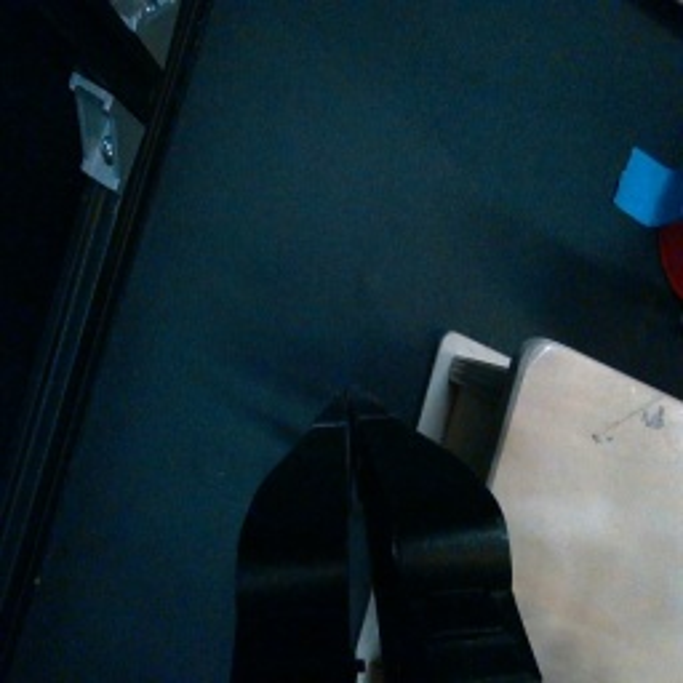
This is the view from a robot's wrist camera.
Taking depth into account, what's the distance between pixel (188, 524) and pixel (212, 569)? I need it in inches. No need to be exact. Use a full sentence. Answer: The distance separating pixel (188, 524) and pixel (212, 569) is roughly 1 in.
